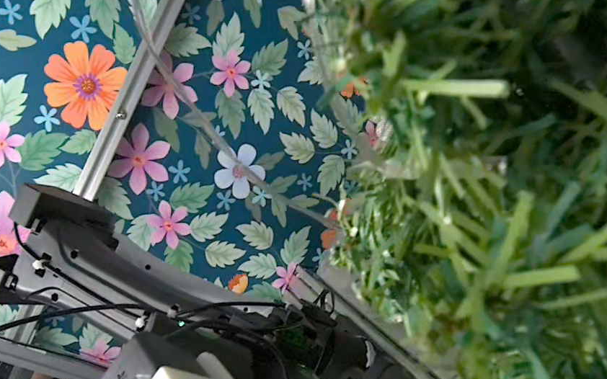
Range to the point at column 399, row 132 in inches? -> about 3.7 inches
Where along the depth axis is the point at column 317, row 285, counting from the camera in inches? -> about 32.7 inches
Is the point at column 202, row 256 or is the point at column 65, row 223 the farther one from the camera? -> the point at column 202, row 256
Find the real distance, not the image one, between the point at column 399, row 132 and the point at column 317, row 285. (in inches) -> about 29.7 inches
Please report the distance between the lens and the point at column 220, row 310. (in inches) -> about 14.7 inches
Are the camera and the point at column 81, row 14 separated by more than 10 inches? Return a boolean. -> true
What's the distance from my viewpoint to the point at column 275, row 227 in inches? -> about 35.0 inches
